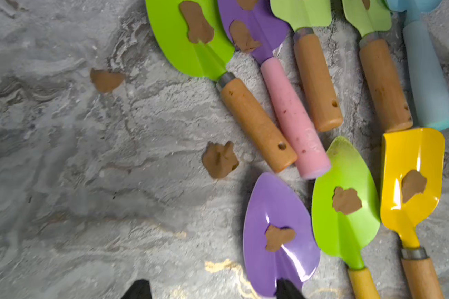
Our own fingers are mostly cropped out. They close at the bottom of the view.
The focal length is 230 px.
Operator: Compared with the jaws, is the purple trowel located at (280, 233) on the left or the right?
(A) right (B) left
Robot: (A) right
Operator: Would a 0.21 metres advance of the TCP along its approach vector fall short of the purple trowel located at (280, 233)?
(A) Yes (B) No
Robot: (B) No
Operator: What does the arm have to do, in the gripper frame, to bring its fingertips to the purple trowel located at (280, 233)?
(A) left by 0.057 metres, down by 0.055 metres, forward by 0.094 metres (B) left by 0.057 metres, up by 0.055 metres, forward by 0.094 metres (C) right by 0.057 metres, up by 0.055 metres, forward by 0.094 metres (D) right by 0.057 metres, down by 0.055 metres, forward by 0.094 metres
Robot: (D) right by 0.057 metres, down by 0.055 metres, forward by 0.094 metres
